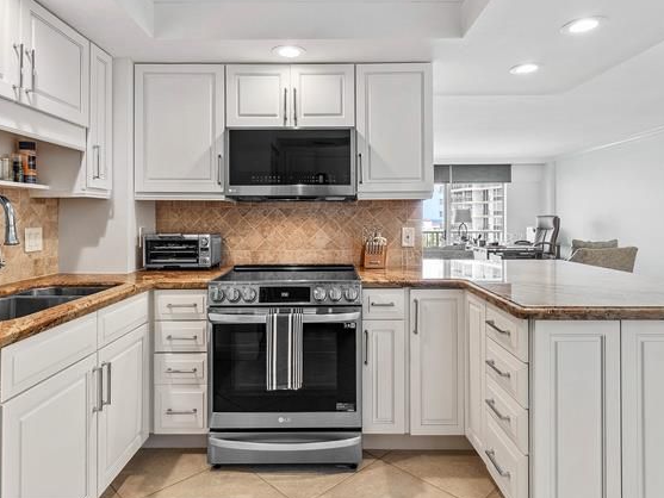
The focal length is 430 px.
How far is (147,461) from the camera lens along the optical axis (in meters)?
2.31

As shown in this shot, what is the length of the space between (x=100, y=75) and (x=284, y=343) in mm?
1798

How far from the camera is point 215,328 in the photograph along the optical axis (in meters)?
2.24

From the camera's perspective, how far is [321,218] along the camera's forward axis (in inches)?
116

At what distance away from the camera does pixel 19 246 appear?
87.7 inches

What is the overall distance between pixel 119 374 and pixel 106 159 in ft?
4.07

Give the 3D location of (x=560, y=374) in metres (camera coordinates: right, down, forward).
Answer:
(0.80, 0.44, 1.52)

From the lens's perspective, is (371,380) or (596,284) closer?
(596,284)

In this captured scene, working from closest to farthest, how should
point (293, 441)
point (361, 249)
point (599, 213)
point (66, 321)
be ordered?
1. point (66, 321)
2. point (293, 441)
3. point (361, 249)
4. point (599, 213)

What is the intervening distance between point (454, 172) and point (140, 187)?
7.86 meters

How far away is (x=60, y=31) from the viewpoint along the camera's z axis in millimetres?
1970

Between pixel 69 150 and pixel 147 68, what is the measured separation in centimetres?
70

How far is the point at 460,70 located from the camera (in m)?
2.79

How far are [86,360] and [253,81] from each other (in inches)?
69.9

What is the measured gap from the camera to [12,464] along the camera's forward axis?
1.29 m

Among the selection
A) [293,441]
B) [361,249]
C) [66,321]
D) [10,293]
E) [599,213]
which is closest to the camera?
[66,321]

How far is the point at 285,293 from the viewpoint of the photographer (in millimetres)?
2231

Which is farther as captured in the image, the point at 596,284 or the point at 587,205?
the point at 587,205

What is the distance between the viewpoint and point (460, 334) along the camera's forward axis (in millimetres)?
2291

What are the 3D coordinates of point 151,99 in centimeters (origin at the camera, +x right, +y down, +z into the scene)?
(-109, -91, 259)

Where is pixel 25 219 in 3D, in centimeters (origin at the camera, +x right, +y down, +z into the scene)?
(-163, -16, 229)

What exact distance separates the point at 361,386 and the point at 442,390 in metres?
0.44

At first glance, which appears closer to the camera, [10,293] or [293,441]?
[10,293]
